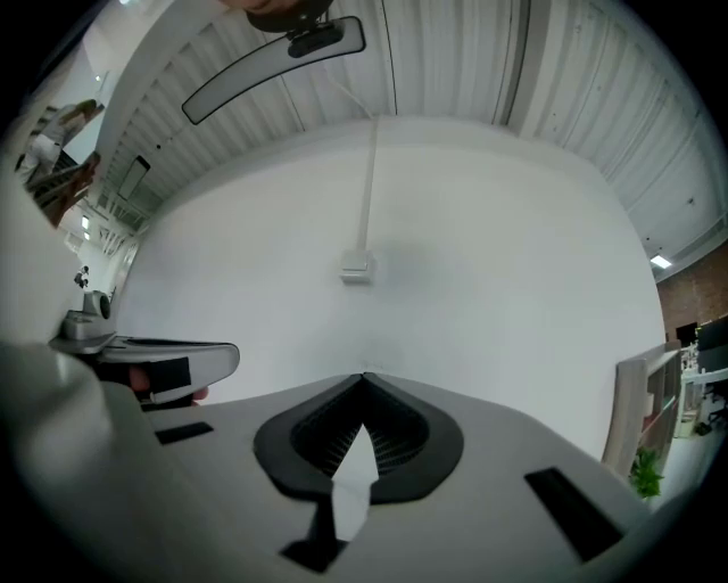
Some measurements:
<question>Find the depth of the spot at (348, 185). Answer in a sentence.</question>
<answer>The depth of the spot at (348, 185) is 65.5 centimetres.</answer>
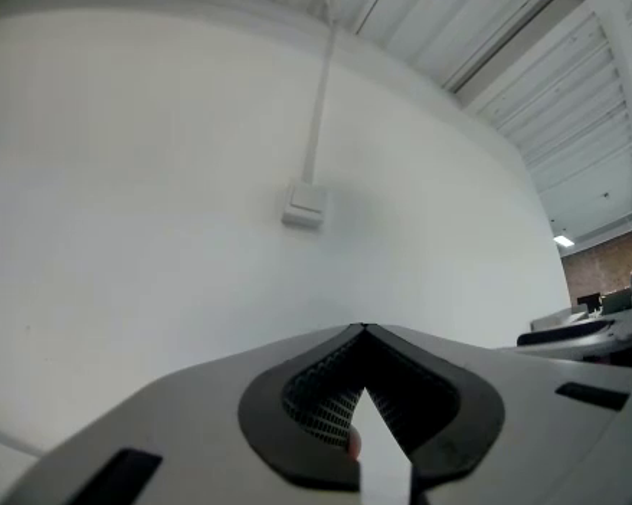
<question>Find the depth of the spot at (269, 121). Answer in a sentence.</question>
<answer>The depth of the spot at (269, 121) is 52.1 centimetres.</answer>
